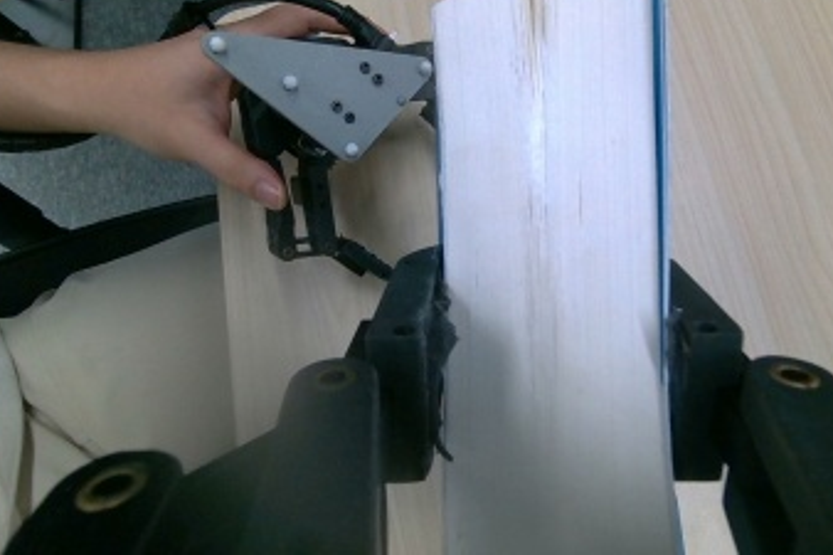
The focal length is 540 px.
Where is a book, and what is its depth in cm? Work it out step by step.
Pixel: (555, 270)
Edges: (444, 262), (656, 257)
Size in pixels = √((656 − 444)² + (262 − 257)²) = 212 px
Physical size ≈ 3.4 cm
Distance from the camera = focal length × physical size / size in pixels = 540 × 3.4 / 212 = 8.7 cm
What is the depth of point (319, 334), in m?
0.326
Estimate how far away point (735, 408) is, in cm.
7.4
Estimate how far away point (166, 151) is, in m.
0.264
